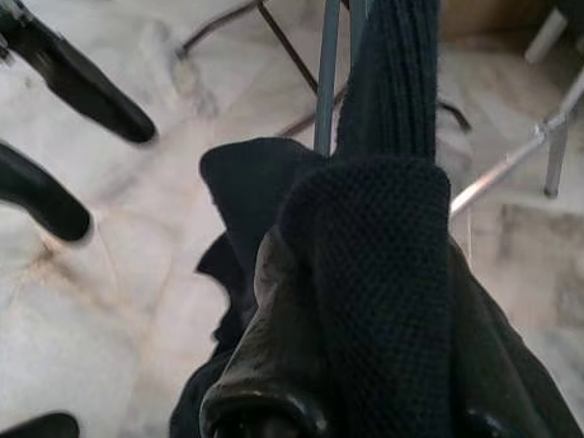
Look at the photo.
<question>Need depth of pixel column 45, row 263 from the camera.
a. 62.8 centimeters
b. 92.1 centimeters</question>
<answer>b.</answer>
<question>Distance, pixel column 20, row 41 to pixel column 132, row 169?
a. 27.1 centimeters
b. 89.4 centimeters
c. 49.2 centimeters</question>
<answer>b.</answer>
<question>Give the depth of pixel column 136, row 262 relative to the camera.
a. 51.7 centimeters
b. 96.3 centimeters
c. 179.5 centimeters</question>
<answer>b.</answer>
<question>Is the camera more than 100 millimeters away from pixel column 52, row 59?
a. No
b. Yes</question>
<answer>b.</answer>
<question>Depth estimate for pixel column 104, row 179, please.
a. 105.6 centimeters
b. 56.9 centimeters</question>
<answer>a.</answer>
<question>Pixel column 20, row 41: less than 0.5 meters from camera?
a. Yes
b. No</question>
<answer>a.</answer>
